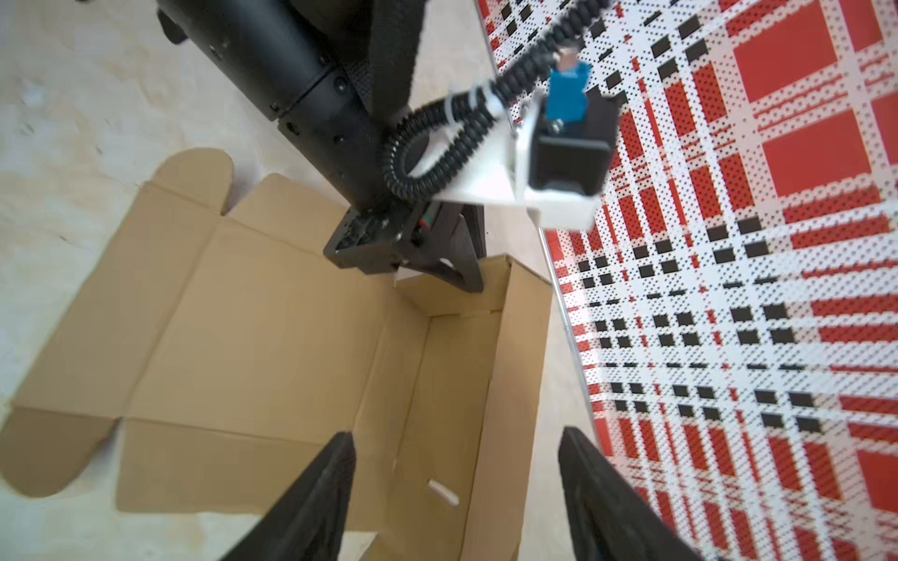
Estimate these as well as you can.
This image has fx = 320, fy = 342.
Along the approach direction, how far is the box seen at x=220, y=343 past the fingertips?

13.0 cm

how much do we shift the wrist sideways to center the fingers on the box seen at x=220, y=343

left: 17.5 cm

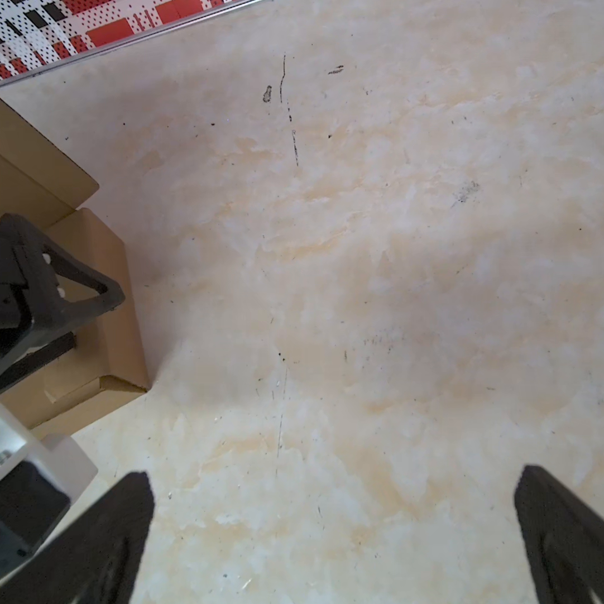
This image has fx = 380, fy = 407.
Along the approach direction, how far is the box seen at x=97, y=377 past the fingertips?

14.5 cm

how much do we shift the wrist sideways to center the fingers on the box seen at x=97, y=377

left: 15.9 cm

